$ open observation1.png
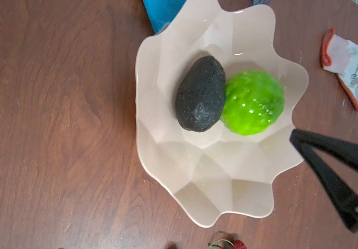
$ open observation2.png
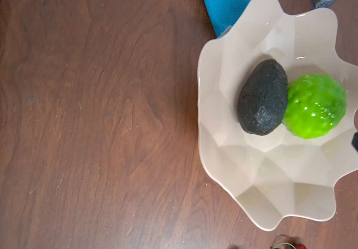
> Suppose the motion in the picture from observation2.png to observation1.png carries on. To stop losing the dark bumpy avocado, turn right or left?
left
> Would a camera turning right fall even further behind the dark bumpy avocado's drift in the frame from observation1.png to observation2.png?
no
